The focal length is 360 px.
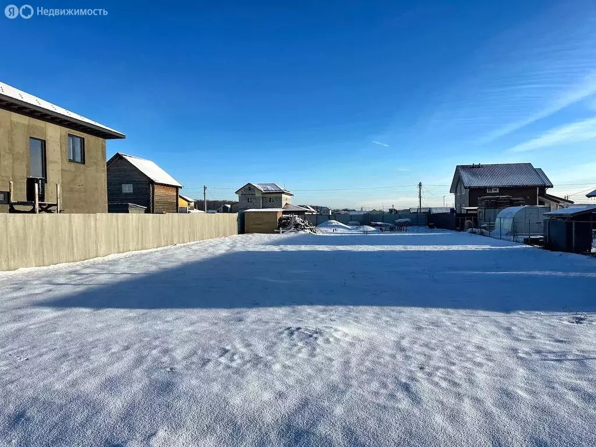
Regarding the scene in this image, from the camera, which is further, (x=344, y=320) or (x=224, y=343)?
(x=344, y=320)

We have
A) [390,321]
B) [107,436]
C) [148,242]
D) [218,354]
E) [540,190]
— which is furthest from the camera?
[540,190]

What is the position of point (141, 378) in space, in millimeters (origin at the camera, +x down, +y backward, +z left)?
(1464, -3363, 1480)

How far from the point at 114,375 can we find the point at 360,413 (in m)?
2.34

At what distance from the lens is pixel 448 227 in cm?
3475

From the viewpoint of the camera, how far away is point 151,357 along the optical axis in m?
3.87

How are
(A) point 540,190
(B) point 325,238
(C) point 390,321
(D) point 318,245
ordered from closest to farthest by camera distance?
(C) point 390,321 < (D) point 318,245 < (B) point 325,238 < (A) point 540,190

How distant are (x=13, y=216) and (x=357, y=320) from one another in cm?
923

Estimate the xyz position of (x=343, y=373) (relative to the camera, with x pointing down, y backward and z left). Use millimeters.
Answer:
(1483, -3514, -452)

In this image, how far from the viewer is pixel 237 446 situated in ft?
7.95

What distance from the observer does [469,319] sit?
5438 mm

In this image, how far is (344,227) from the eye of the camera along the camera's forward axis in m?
37.1

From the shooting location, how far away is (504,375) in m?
3.47

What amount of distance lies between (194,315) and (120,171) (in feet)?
79.3

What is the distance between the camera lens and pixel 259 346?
4223mm

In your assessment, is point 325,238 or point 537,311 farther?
point 325,238

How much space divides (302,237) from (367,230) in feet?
40.2

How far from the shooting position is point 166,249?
1581 cm

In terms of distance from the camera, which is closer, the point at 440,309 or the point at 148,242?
the point at 440,309

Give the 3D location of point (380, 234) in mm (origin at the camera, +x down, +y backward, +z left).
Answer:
(868, -27141, -6296)

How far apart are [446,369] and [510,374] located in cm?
60

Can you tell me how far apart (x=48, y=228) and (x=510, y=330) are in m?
11.5

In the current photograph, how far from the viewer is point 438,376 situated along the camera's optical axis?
343 centimetres
